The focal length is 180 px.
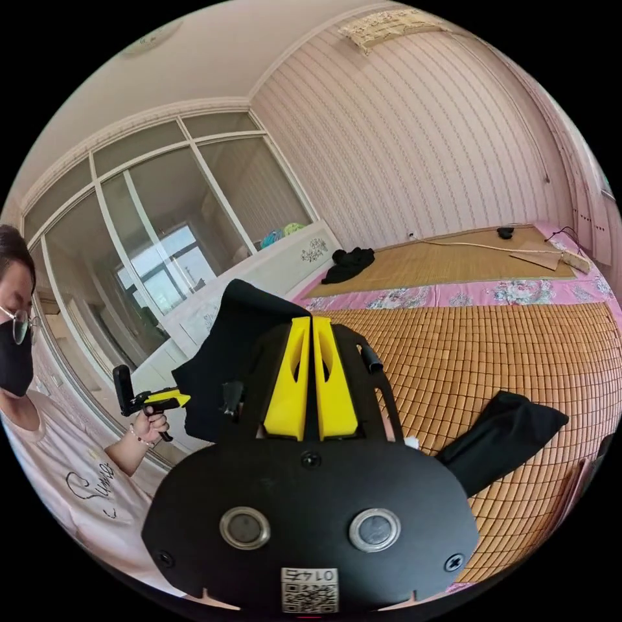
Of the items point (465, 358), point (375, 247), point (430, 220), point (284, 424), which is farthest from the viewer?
point (375, 247)

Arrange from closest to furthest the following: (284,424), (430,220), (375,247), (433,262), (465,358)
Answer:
1. (284,424)
2. (465,358)
3. (433,262)
4. (430,220)
5. (375,247)

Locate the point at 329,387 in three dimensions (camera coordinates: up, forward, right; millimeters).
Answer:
(-28, 72, 6)

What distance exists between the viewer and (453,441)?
272 mm

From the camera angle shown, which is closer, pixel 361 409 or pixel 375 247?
pixel 361 409

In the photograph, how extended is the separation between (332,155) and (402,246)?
1.04 metres

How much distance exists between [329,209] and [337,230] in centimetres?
23.1

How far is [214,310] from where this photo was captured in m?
1.17

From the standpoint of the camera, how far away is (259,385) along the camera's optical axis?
0.07 meters

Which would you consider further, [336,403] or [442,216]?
[442,216]

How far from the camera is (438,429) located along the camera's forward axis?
31.3 centimetres

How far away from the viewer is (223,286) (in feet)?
3.95

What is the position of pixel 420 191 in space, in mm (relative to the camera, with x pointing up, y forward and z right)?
(1008, 1094, 832)

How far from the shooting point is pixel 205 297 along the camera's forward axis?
3.706 ft

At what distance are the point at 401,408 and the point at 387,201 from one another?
5.186 ft

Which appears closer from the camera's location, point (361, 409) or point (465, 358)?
point (361, 409)

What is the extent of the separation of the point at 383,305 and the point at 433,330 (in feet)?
1.05

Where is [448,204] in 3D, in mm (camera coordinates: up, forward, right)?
(886, 1022, 1028)

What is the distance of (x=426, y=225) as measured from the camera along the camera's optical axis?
4.065 ft

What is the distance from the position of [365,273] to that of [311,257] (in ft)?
1.94

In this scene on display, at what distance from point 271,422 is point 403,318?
29.26 inches

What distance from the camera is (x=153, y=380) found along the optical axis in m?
0.93

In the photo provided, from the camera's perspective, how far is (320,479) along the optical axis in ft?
0.13
